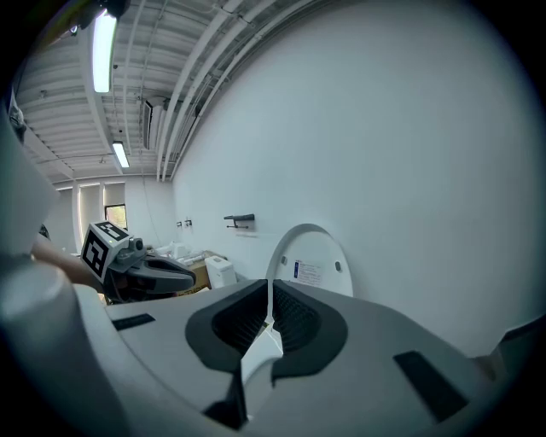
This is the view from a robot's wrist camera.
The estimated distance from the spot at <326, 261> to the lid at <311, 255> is 7.2 centimeters.
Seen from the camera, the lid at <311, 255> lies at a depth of 56.9 centimeters.
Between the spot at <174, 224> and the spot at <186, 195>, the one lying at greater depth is the spot at <174, 224>.
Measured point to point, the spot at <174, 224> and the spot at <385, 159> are 503.7 centimeters apart.
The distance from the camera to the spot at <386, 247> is 41.7 centimeters.
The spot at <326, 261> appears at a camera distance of 52.4 centimeters.
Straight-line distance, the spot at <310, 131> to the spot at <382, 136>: 34.2 centimeters.
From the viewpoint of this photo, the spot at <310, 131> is 57.8 centimeters away.
